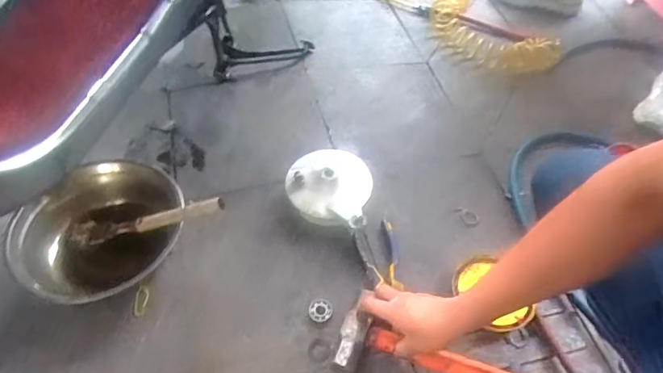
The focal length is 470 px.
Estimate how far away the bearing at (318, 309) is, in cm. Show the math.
Edge pixels: (307, 310), (333, 310)
True size across the view ≈ 3.8 cm
Size in the image = 333 - 307 = 26 px
Distance = focal length * true size / size in the image = 470 * 3.8 / 26 = 68.7 cm
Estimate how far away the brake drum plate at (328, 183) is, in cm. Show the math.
Edge pixels: (284, 187), (373, 187)
True size across the view ≈ 15.2 cm
Size in the image = 373 - 284 = 89 px
Distance = focal length * true size / size in the image = 470 * 15.2 / 89 = 80.3 cm
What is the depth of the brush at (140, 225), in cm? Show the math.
Edge pixels: (68, 237), (224, 205)
True size across the view ≈ 24.2 cm
Size in the image = sqrt((224 - 68)^2 + (237 - 205)^2) = 159 px
Distance = focal length * true size / size in the image = 470 * 24.2 / 159 = 71.5 cm
